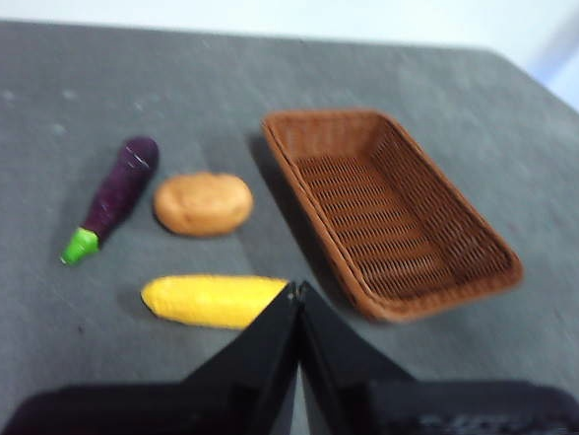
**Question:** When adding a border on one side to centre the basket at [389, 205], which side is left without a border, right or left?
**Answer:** Left

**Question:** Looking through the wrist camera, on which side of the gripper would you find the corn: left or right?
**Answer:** Left

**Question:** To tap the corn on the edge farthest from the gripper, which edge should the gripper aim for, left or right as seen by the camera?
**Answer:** Left

